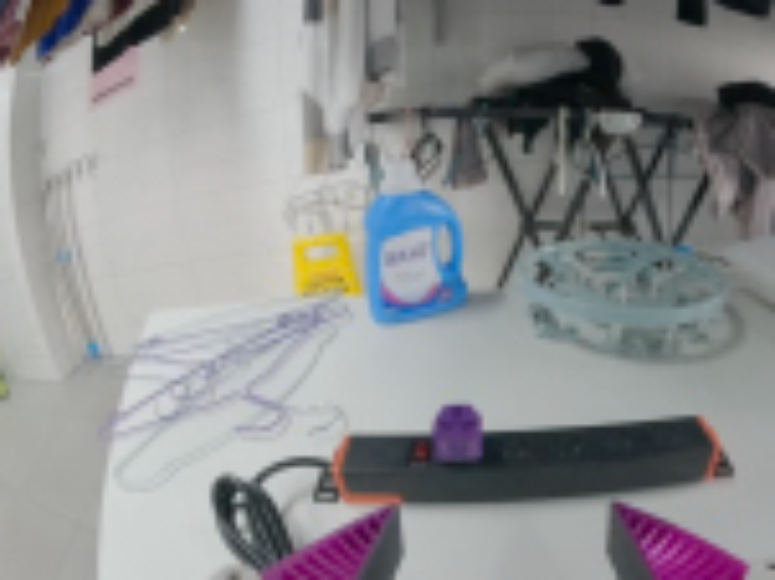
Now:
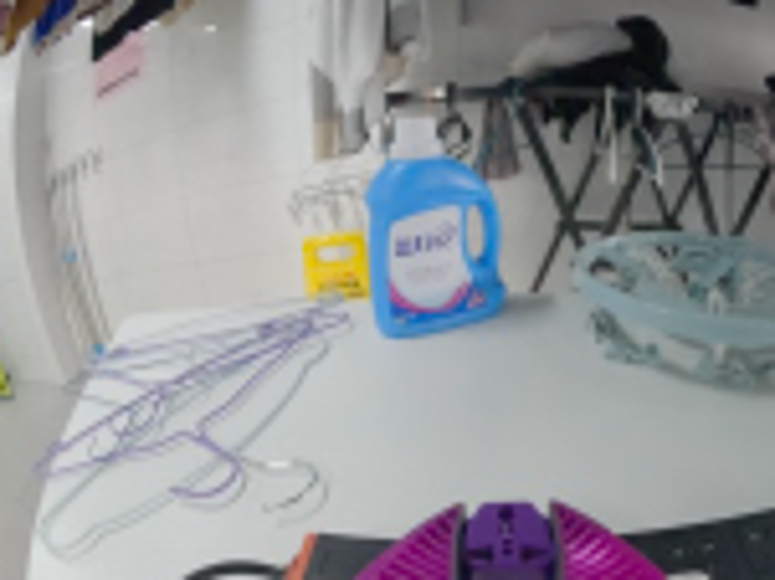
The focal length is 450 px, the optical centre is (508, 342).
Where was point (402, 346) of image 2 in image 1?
[391, 331]
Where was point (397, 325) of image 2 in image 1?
[387, 315]
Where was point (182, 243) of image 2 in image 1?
[175, 244]
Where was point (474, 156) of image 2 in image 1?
[445, 169]
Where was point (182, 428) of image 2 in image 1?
[232, 390]
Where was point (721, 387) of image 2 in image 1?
[621, 357]
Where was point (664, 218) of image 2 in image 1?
[619, 217]
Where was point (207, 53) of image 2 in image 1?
[200, 65]
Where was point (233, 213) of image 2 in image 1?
[224, 215]
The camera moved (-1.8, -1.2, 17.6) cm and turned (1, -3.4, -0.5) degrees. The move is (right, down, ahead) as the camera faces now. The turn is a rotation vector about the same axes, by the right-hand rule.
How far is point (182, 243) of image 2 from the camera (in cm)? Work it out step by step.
Match in image 1: (175, 244)
Lens distortion: too large to triangulate
Estimated depth ≈ 152.2 cm
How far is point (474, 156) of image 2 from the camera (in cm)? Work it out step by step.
Match in image 1: (445, 169)
Lens distortion: too large to triangulate
Estimated depth ≈ 122.7 cm
